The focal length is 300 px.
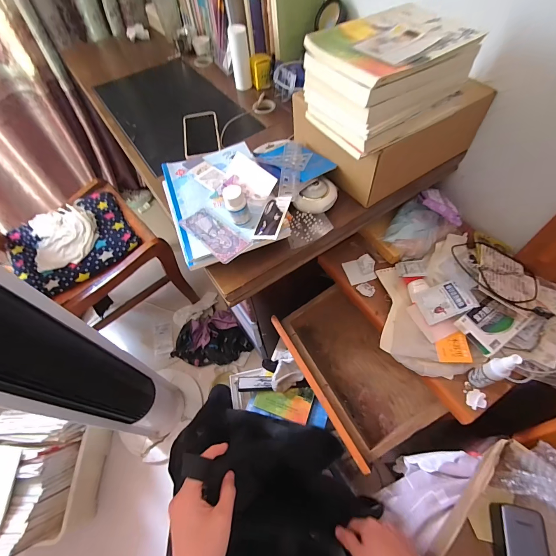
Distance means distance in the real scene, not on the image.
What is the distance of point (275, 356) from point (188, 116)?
69.3 centimetres

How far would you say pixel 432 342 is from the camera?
1.849 ft

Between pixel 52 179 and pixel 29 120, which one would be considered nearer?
pixel 29 120

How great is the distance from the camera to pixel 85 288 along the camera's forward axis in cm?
96.7

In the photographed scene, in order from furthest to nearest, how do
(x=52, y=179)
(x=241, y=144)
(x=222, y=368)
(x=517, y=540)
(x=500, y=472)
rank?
(x=52, y=179), (x=222, y=368), (x=241, y=144), (x=500, y=472), (x=517, y=540)

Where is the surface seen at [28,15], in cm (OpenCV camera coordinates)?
(-86.0, -90.4, 104.1)

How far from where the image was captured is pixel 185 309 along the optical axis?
1325 mm

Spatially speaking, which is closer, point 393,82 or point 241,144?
point 393,82

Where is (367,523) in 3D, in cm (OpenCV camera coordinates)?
(13.0, 35.9, 44.2)

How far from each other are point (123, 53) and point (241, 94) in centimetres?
73.3

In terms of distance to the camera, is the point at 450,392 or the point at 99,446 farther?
the point at 99,446

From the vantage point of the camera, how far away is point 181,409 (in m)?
1.122

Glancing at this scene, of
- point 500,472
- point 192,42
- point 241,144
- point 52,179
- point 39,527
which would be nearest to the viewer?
point 500,472

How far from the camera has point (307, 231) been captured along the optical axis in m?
0.550

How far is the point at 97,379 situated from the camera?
710 mm

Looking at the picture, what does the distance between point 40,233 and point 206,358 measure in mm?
750

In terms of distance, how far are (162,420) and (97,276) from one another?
551mm

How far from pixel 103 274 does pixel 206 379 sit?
554 mm

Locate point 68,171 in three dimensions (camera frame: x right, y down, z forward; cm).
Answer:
(-106.6, -54.3, 153.6)

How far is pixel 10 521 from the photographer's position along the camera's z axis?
760mm

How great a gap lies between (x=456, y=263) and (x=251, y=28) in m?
0.776

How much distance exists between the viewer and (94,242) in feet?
3.369

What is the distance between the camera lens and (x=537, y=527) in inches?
17.41
